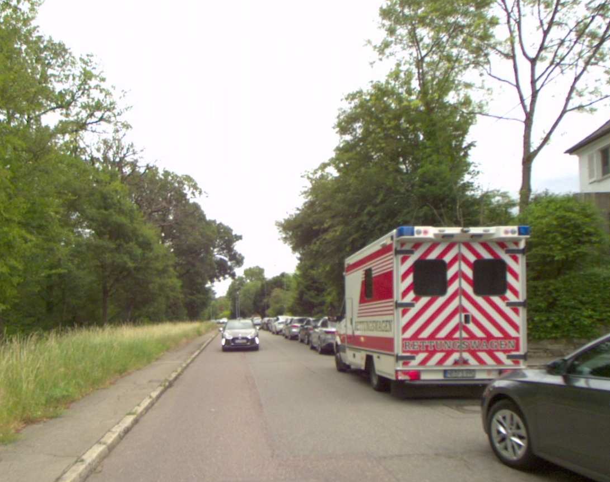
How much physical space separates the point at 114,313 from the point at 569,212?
27600mm

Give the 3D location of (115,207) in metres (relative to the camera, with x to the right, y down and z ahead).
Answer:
(-10.16, -1.84, 26.55)

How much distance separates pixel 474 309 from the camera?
8711mm

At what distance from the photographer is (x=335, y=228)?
83.9ft

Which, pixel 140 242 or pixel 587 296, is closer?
pixel 587 296

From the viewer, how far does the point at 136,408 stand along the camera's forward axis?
27.5ft

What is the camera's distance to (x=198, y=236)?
64.0 meters

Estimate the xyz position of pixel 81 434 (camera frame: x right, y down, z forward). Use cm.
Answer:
(-310, 264, 641)

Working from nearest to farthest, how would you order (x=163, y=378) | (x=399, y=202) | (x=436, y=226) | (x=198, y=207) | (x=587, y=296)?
(x=163, y=378) → (x=587, y=296) → (x=436, y=226) → (x=399, y=202) → (x=198, y=207)

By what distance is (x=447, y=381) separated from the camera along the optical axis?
844cm

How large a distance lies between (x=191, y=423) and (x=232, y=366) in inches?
359

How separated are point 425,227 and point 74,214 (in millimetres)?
18070

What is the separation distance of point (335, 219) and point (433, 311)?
1704 cm

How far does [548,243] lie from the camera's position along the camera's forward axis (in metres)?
15.2

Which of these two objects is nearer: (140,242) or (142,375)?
(142,375)

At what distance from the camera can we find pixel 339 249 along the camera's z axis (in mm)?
24913

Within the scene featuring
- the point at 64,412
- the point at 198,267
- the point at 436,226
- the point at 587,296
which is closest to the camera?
the point at 64,412

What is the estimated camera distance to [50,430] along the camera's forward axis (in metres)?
6.66

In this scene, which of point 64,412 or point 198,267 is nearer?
point 64,412

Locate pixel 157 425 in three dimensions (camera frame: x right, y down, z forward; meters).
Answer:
(-2.35, 2.89, 7.53)

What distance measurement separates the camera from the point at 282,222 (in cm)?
2802

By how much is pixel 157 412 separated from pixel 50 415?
6.26 feet

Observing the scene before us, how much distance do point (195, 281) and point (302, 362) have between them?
206 ft
